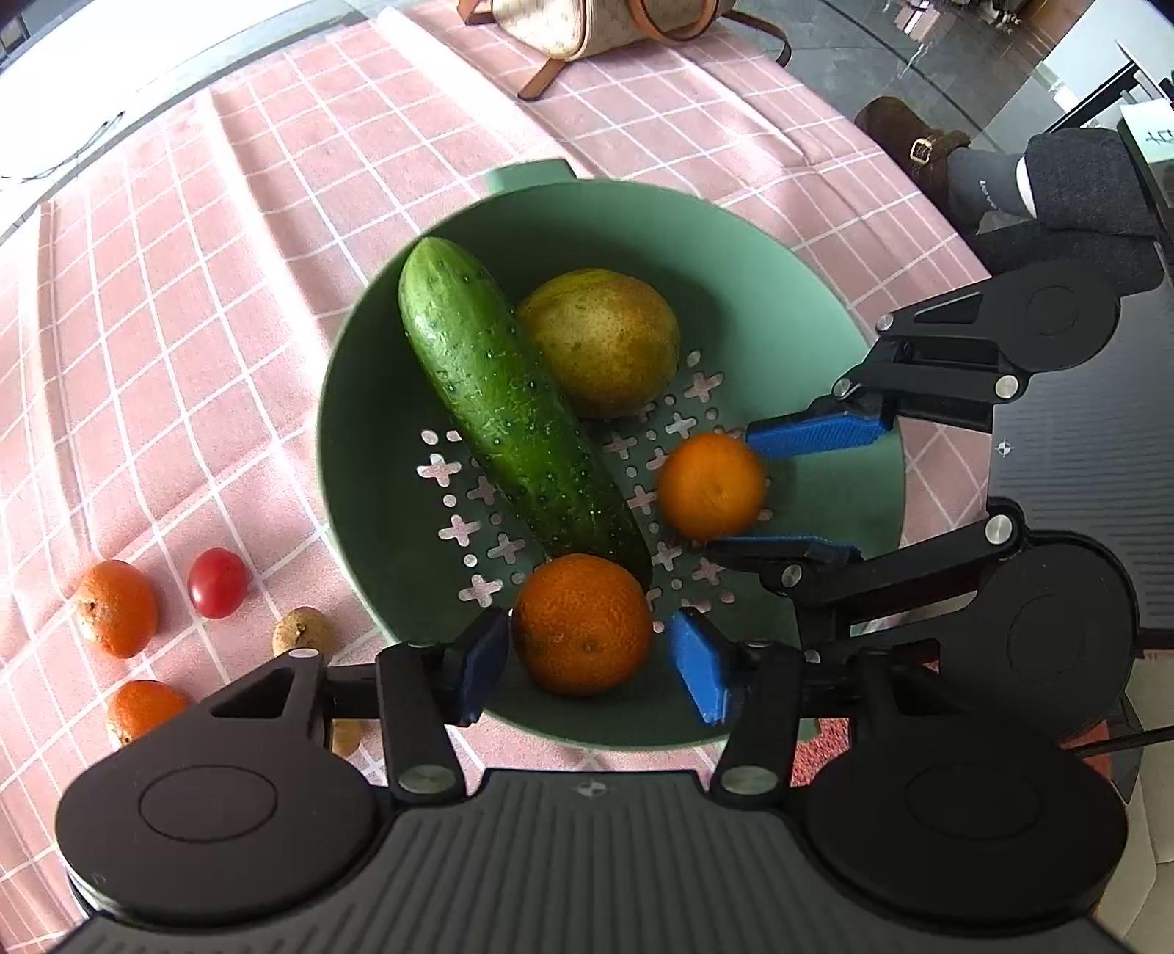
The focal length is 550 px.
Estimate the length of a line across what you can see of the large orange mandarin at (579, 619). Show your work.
Real size ≈ 4.4 cm
Endpoints: (559, 557), (604, 692)
Size in the image = √((604 - 559)² + (692 - 557)²) = 142 px
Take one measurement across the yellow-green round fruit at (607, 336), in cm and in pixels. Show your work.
Real size ≈ 5.6 cm
Endpoints: (568, 272), (649, 402)
Size in the image = √((649 - 568)² + (402 - 272)²) = 153 px
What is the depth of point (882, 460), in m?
0.17
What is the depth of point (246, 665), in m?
0.18
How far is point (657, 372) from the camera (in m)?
0.20
